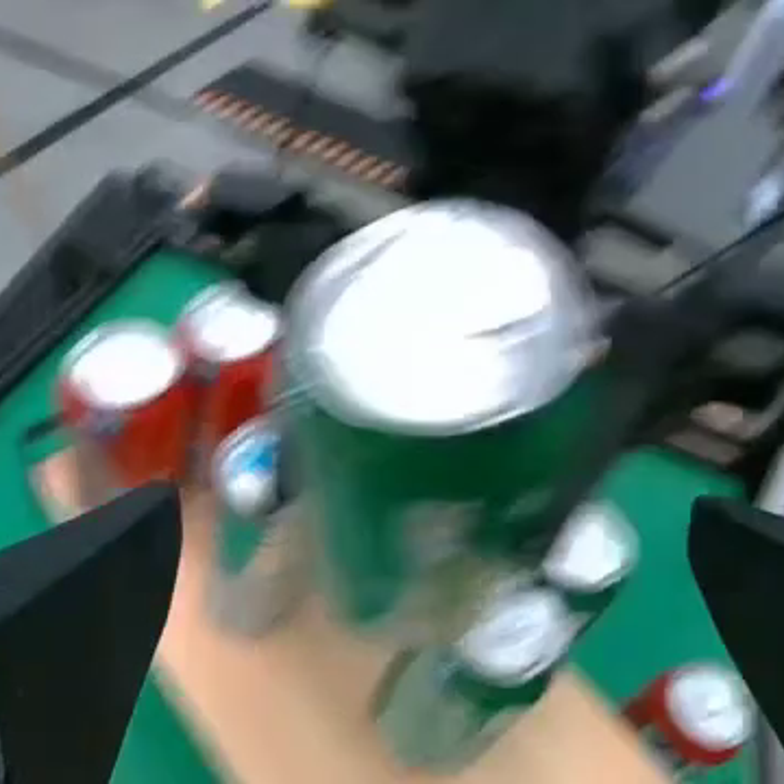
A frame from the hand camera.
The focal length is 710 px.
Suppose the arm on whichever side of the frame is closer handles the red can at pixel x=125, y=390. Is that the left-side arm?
Yes
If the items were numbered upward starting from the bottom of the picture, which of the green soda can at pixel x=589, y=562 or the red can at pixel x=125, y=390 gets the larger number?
The red can
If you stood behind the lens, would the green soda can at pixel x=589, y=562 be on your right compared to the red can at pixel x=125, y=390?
Yes
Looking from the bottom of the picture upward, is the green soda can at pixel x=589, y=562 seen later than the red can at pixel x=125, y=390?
No
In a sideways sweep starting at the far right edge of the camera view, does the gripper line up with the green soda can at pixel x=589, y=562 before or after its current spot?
Before
